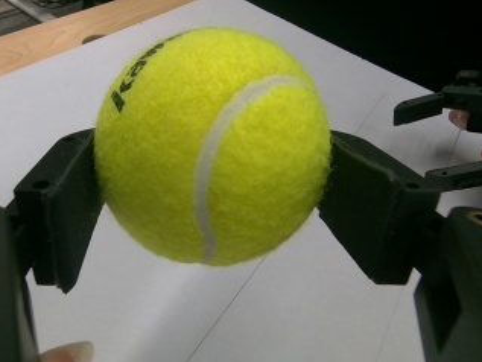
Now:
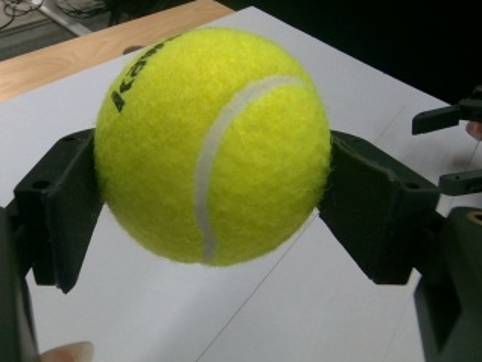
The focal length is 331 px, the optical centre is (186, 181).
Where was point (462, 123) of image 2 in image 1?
[445, 112]
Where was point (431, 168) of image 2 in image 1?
[413, 159]
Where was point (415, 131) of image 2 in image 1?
[397, 122]
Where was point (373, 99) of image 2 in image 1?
[352, 87]
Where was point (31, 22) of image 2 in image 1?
out of view
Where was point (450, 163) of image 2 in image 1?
[433, 154]
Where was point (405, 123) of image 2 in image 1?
[386, 112]
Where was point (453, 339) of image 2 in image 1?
on the gripper
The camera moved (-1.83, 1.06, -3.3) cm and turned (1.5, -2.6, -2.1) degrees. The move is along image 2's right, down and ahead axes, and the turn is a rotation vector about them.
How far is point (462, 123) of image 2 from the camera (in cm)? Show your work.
Same point in image 1: (445, 112)
Lens distortion: small
With the camera's turn undone = (445, 112) rotated by (-1.5, 2.6, 2.1) degrees = (471, 129)
Disparity in x = 471 - 462 = 9 px, too small to triangulate
Estimated depth ~ 43.8 cm
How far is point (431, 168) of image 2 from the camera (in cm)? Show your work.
Same point in image 1: (413, 159)
Lens distortion: small
With the camera's turn undone = (413, 159) rotated by (-1.5, 2.6, 2.1) degrees = (436, 176)
Disparity in y = 176 - 168 = 8 px, too small to triangulate
Estimated depth ~ 36.8 cm
